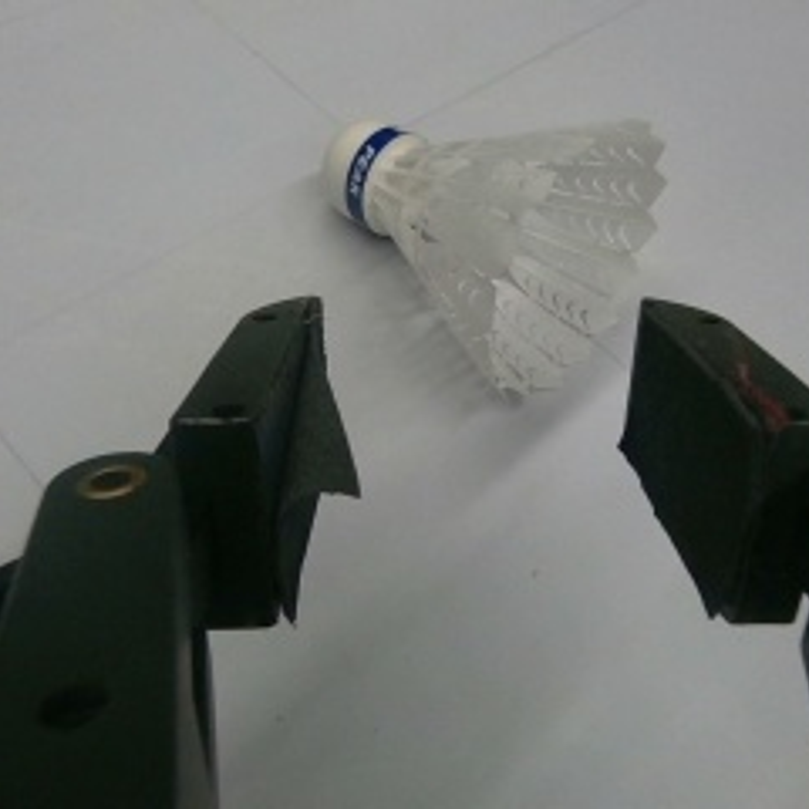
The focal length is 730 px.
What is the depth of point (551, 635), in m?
0.147
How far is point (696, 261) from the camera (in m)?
0.205
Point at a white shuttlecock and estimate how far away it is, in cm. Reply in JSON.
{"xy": [514, 214], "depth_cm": 14.0}
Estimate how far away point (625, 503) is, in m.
0.164
